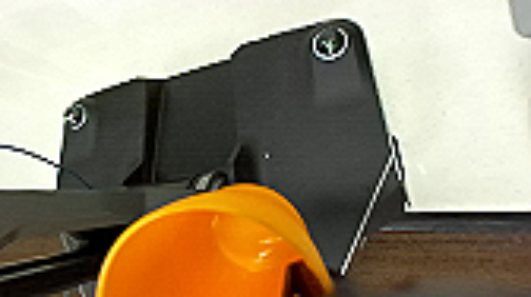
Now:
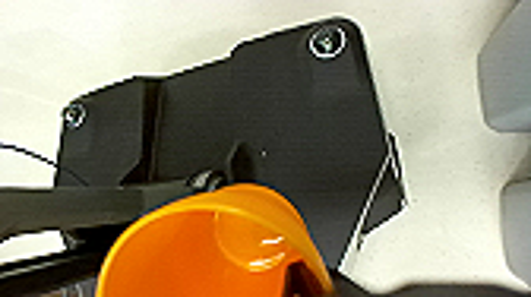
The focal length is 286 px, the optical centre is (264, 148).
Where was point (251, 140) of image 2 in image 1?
[253, 140]
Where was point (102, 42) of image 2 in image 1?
[106, 43]
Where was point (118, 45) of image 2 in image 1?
[121, 46]
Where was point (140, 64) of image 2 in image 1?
[143, 65]
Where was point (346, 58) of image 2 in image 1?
[349, 59]
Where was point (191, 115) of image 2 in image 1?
[193, 115]
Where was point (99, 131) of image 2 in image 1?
[102, 131]
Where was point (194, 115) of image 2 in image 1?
[196, 115]
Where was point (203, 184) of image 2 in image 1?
[206, 185]
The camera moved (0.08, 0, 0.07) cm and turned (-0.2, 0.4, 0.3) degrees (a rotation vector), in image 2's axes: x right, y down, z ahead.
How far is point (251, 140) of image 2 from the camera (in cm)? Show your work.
Match in image 1: (253, 140)
Lens distortion: small
With the camera's turn undone = (253, 140) rotated by (0.2, -0.4, -0.3) degrees = (251, 139)
Parallax in y = 139 - 140 = -1 px, too small to triangulate
Estimated depth ≈ 45.7 cm
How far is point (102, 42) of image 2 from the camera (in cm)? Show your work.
Match in image 1: (106, 43)
Lens distortion: small
With the camera's turn undone = (106, 43) rotated by (0.2, -0.4, -0.3) degrees = (103, 42)
Parallax in x = 103 - 102 = 1 px, too small to triangulate
Estimated depth ≈ 99.0 cm
